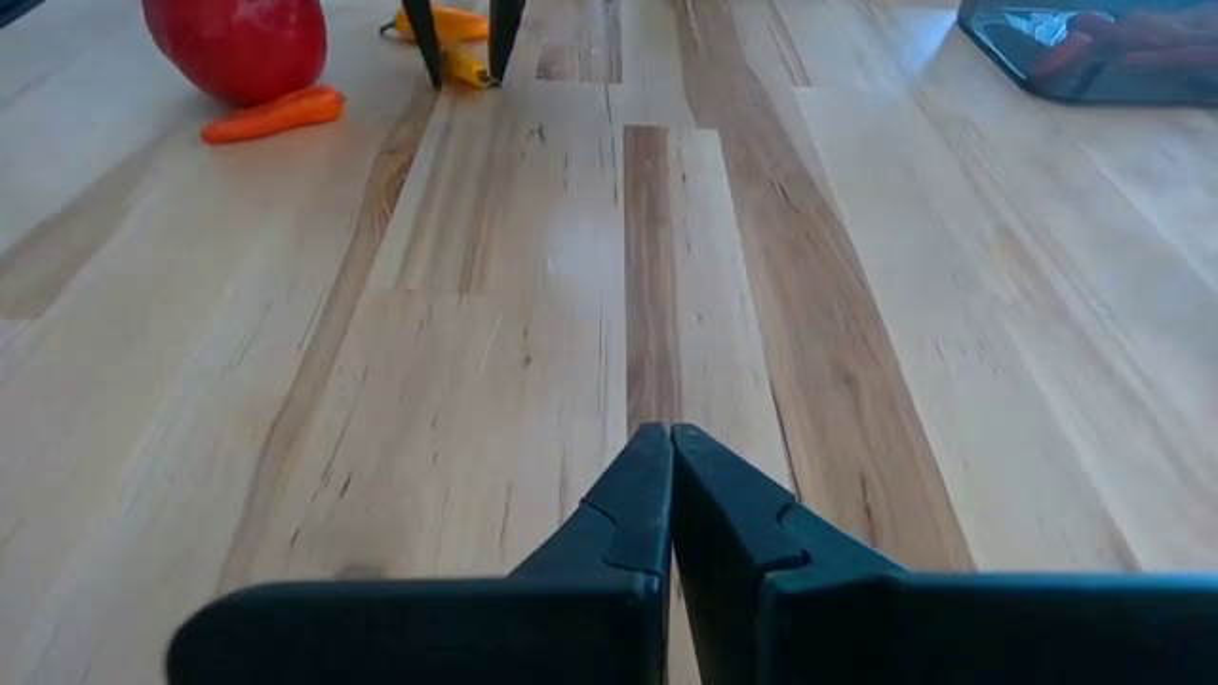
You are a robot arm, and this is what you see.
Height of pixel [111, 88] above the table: 0.000 m
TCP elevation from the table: 0.054 m
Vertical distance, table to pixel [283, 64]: 0.025 m
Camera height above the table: 0.148 m
